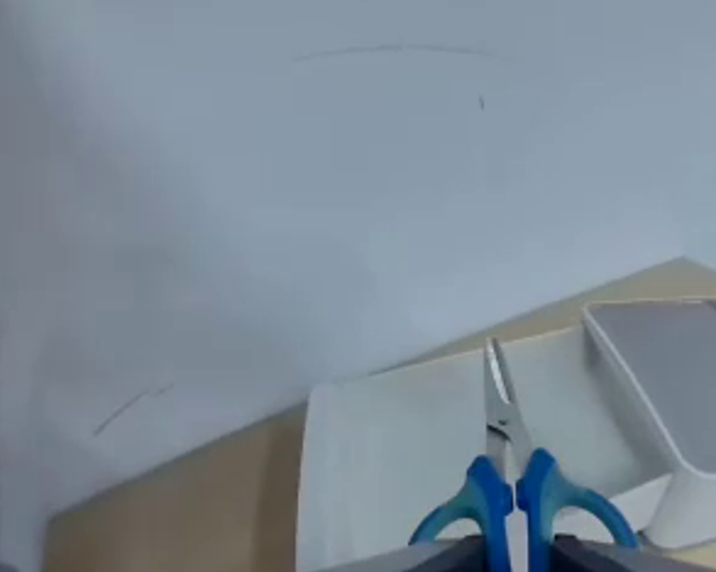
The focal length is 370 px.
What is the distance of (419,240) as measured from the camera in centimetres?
37.6

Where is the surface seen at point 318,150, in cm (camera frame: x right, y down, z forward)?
(-3.6, -11.2, 32.5)

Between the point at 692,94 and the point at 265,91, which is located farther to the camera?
the point at 692,94

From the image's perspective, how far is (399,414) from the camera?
11.48 inches

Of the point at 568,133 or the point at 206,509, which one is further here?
the point at 568,133

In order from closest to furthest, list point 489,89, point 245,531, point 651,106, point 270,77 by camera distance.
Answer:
point 245,531 → point 270,77 → point 489,89 → point 651,106

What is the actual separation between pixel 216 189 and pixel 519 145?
0.291m

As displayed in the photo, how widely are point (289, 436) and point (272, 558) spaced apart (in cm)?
12.2

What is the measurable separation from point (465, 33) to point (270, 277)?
0.280m

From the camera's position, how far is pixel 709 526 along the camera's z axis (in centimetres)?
11.8

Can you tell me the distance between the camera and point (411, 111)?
0.332 metres

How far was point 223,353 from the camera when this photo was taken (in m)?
0.354

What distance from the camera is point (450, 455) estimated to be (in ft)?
0.822

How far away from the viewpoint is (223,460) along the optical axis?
33.9 centimetres

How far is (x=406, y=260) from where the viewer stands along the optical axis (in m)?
0.379

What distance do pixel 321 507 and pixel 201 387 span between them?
0.670ft

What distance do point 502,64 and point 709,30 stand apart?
43.8 centimetres

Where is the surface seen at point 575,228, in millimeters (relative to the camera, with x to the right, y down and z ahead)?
(273, -86, 428)

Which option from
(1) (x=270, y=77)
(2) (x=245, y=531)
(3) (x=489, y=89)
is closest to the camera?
(2) (x=245, y=531)

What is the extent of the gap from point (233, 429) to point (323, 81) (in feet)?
1.053

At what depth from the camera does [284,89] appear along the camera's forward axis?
0.992 feet

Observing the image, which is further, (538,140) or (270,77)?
(538,140)

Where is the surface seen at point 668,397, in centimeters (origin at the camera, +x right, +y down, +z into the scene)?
(18.3, 6.4, 16.1)
